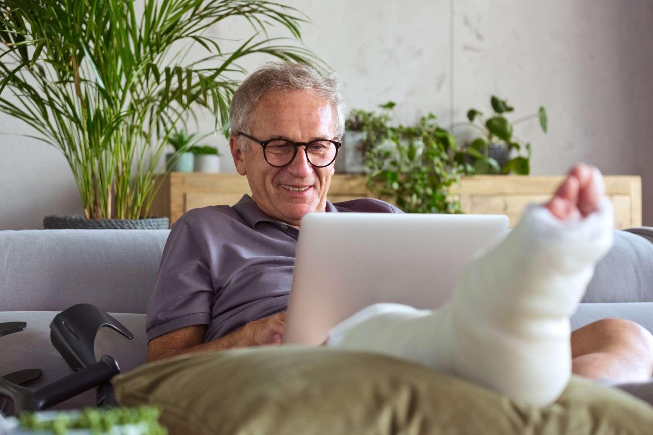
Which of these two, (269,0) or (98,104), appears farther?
(269,0)

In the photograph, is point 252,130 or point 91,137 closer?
point 252,130

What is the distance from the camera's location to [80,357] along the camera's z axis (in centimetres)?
121

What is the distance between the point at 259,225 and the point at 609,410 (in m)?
0.94

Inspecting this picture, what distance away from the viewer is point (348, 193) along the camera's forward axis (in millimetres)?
3154

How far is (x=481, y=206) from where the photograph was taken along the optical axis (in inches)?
129

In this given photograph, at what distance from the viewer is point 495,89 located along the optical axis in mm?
3916

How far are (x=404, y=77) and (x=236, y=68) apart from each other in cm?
96

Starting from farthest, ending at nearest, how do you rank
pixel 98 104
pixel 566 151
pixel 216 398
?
pixel 566 151, pixel 98 104, pixel 216 398

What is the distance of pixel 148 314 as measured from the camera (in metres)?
1.34

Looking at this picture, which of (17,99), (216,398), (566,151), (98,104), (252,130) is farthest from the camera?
(566,151)

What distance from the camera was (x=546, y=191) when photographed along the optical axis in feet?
11.1

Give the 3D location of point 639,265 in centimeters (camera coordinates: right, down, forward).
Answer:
(90, 14, 191)

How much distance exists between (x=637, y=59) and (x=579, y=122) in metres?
0.55

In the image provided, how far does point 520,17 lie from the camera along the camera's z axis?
13.0ft

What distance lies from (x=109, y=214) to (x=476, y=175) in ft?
6.15

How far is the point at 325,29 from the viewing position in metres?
3.66

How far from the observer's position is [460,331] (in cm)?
65

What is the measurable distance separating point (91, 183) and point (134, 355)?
938mm

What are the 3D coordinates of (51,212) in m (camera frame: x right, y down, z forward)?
(-1.37, -0.02, 3.30)

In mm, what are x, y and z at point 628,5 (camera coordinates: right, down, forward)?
(1856, -1305, 4082)

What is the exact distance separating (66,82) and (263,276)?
1.07 metres
